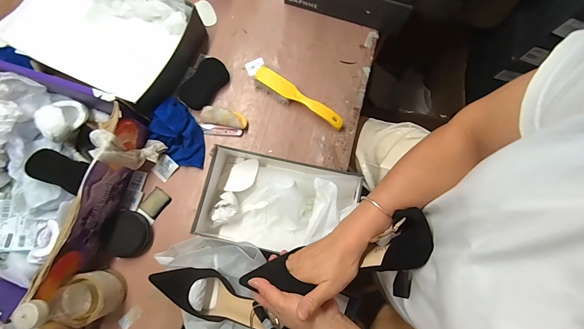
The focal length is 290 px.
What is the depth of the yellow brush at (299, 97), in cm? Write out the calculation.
Opposite edges: (257, 70), (342, 125)
Actual span parallel to the image plane ≈ 22.9 cm
Span in pixels = √((342 − 257)² + (125 − 70)²) = 101 px
Distance from the camera = focal length × actual span ÷ span in pixels = 290 × 22.9 ÷ 101 = 65.8 cm
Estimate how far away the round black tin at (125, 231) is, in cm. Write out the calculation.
Opposite edges: (103, 234), (154, 233)
Actual span parallel to the image plane ≈ 10.5 cm
Span in pixels = √((154 − 103)² + (234 − 233)²) = 51 px
Distance from the camera = focal length × actual span ÷ span in pixels = 290 × 10.5 ÷ 51 = 59.7 cm
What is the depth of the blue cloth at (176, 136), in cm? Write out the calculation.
Opposite edges: (151, 114), (204, 162)
Actual span parallel to the image plane ≈ 15.5 cm
Span in pixels = √((204 − 151)² + (162 − 114)²) = 72 px
Distance from the camera = focal length × actual span ÷ span in pixels = 290 × 15.5 ÷ 72 = 62.4 cm
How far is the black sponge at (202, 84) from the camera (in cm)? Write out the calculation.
Opposite edges: (223, 63), (186, 105)
Actual span parallel to the image plane ≈ 13.0 cm
Span in pixels = √((223 − 186)² + (105 − 63)²) = 56 px
Distance from the camera = focal length × actual span ÷ span in pixels = 290 × 13.0 ÷ 56 = 67.3 cm
